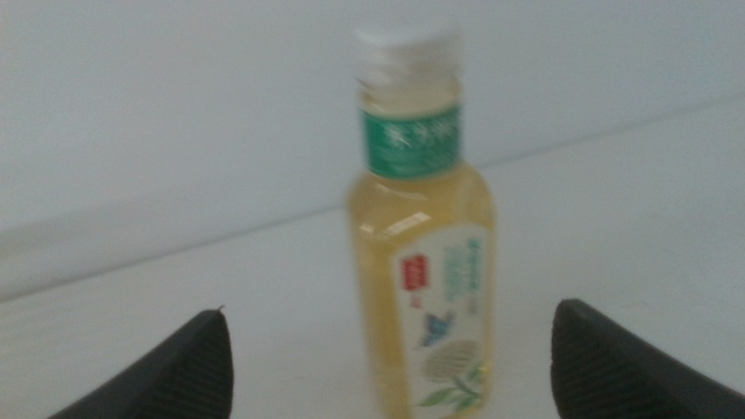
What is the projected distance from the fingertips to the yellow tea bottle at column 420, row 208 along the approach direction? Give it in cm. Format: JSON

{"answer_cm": 9}

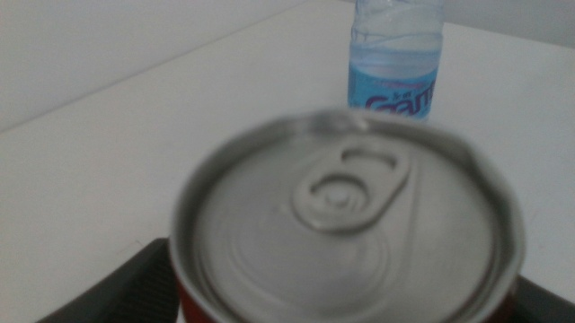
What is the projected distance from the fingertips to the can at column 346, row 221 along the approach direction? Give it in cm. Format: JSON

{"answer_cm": 11}

